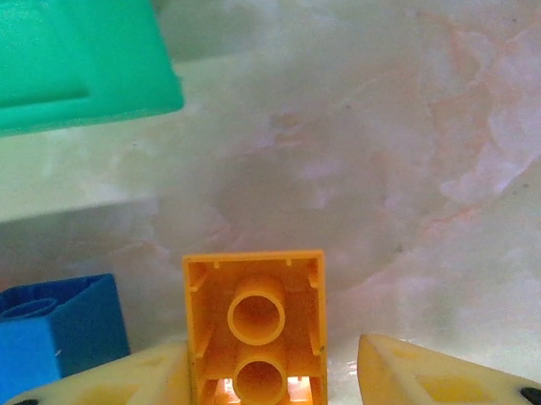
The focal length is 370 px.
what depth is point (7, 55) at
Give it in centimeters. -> 6.3 cm.
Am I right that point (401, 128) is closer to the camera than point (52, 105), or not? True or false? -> False.
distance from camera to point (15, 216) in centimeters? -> 10.6 cm.
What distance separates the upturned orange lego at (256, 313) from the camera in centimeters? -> 8.9 cm.
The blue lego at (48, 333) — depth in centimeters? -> 7.7 cm.
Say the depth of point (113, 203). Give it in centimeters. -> 10.5 cm.
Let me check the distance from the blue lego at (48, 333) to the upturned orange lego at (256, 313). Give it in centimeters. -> 4.5 cm.
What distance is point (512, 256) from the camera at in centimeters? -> 10.4 cm.
